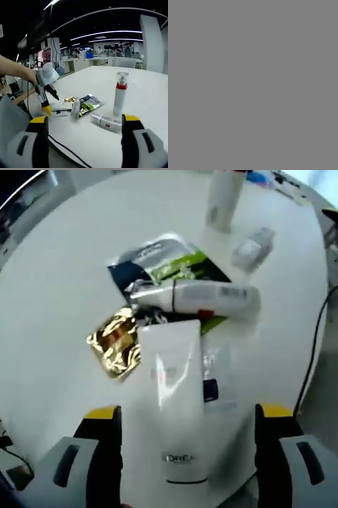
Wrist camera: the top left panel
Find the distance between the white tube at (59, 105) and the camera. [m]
around 0.333 m
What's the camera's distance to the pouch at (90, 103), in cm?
around 34.2 cm
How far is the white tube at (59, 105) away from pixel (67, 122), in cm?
around 10.7 cm
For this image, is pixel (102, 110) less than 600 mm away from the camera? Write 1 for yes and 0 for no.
1
